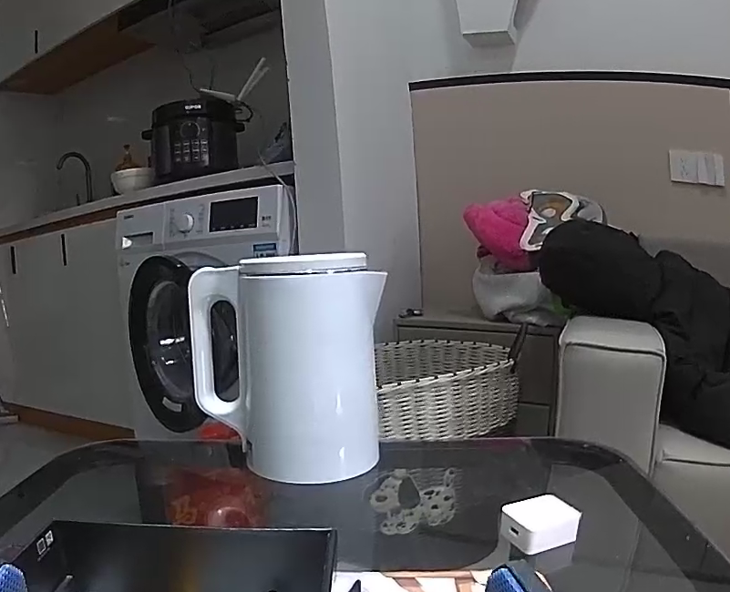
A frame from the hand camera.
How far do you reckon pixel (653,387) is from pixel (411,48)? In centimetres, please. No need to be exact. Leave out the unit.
137
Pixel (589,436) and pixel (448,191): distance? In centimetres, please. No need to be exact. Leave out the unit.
103
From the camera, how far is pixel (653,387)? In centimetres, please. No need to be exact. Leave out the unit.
81
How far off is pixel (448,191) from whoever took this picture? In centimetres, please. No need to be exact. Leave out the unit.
172
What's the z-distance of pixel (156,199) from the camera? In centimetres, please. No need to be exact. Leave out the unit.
155
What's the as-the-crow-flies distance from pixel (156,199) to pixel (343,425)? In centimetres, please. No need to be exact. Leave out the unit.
124
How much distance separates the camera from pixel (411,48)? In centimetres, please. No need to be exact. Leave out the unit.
175
